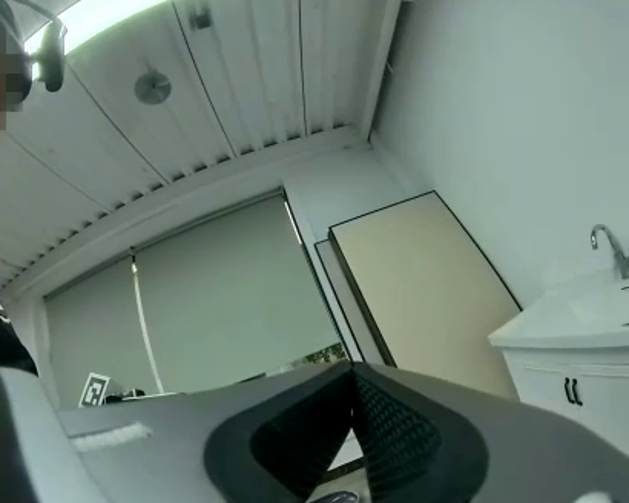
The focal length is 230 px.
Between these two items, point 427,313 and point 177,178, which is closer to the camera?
point 427,313

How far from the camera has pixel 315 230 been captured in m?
2.061

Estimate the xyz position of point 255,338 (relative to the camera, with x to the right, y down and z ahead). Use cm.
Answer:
(-54.3, 77.3, 203.1)

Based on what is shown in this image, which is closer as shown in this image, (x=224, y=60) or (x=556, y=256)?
(x=556, y=256)

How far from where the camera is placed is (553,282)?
867 millimetres

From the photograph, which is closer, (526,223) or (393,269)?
(526,223)

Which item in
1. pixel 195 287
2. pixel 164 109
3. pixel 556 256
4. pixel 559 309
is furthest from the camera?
pixel 195 287

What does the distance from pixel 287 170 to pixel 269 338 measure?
5.280ft

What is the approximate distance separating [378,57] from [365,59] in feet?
0.536

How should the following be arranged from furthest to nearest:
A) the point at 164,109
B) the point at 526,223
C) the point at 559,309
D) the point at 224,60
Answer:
the point at 164,109 > the point at 224,60 > the point at 526,223 > the point at 559,309

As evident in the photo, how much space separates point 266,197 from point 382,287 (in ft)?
5.321

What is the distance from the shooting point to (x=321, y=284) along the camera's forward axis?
6.977 feet

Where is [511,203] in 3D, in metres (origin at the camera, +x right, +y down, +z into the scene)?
(1.114, -0.281, 1.015)

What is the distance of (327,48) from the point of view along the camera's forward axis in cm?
144.9

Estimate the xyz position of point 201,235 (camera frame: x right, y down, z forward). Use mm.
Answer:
(-1173, -162, 2352)

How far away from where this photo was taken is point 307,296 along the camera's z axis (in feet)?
6.960

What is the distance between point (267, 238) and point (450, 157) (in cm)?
177.0

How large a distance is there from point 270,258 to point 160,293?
1.203m

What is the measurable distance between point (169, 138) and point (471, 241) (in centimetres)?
255.4

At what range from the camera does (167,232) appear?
2.355m

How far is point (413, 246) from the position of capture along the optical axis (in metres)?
1.476

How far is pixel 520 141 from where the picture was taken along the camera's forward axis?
81.5cm

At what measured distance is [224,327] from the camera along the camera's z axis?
6.785ft
